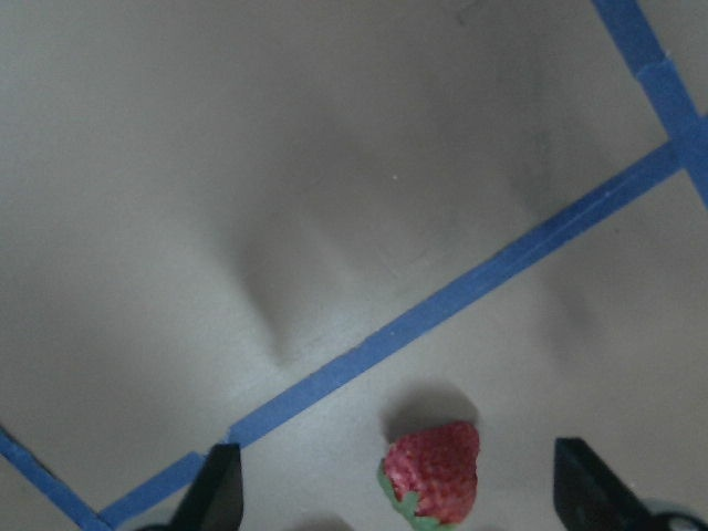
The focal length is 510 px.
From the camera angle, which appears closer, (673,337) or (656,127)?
(656,127)

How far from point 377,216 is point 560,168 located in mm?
56

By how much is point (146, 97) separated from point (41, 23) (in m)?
0.034

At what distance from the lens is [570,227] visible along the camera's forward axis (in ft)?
0.519

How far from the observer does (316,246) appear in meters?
0.161

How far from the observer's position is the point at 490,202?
0.512 feet

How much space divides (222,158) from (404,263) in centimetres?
6.4

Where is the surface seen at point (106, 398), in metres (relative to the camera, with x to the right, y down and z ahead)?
(-0.086, 0.046, 0.177)

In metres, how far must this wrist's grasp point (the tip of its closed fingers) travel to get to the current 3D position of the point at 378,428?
0.021

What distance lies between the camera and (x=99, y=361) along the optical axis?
173 mm

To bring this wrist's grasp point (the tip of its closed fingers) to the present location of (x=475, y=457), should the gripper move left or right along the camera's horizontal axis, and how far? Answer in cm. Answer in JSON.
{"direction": "right", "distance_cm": 2.7}

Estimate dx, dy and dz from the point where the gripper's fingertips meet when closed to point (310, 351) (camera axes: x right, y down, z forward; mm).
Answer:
(-27, -30, 11)

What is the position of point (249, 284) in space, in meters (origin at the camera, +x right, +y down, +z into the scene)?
(-0.034, 0.006, 0.165)

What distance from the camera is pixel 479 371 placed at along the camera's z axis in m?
0.174

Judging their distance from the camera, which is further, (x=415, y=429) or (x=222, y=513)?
(x=415, y=429)

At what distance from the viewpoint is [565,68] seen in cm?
14.5

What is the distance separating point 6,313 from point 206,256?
0.071 m

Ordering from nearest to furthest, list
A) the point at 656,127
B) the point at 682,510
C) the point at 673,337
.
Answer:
the point at 656,127
the point at 673,337
the point at 682,510

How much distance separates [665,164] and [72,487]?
0.752 feet

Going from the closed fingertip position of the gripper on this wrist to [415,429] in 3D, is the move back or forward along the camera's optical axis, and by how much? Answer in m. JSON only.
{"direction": "forward", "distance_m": 0.020}

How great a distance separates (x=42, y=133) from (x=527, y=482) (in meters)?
0.198

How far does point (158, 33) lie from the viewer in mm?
142

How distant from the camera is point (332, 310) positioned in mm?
167

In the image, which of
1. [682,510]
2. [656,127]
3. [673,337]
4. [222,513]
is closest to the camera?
[222,513]

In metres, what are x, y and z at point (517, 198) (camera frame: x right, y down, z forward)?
(0.049, -0.021, 0.156)

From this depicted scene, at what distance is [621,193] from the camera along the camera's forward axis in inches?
6.10

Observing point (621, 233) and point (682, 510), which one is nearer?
point (621, 233)
